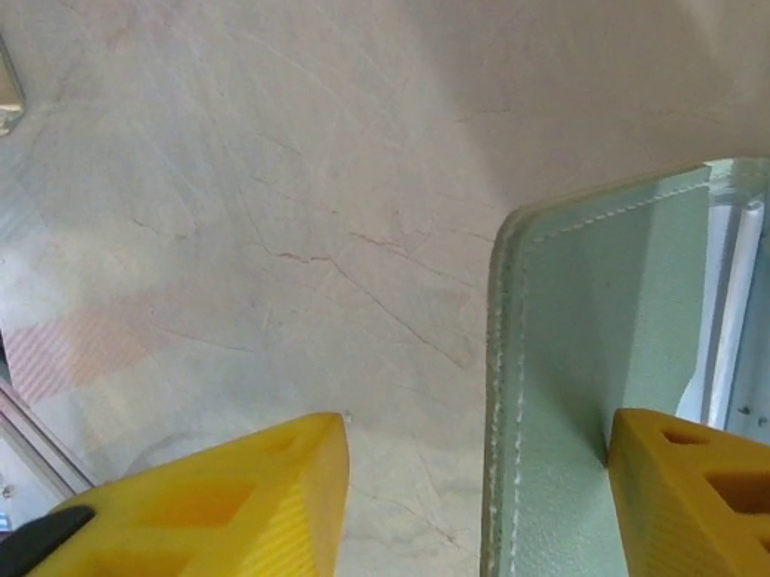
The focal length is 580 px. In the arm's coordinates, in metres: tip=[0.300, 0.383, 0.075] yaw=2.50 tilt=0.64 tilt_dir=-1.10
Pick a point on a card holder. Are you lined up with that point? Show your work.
Card holder: pixel (585, 326)
Spot straight below the gripper: (614, 326)
Gap right in the image ≈ 0.015 m (measured parallel to the ground, though from here the point appears left of the landing spot)
Gap up in the image ≈ 0.021 m
Image right, in the arm's axes = (cos(yaw), sin(yaw)) = (cos(2.50), sin(2.50)) = (-0.801, 0.598)
Image up, in the arm's axes = (-sin(yaw), cos(yaw)) = (-0.598, -0.801)
Move = gap right × image right + gap up × image up = 0.015 × (-0.801, 0.598) + 0.021 × (-0.598, -0.801) = (-0.025, -0.008) m
New position = tip + move = (0.300, 0.383) + (-0.025, -0.008) = (0.275, 0.375) m
Length of the move = √((-0.025)² + (-0.008)²) = 0.026 m
Lined up (within 0.02 m)? 0.026 ≥ 0.02, so no
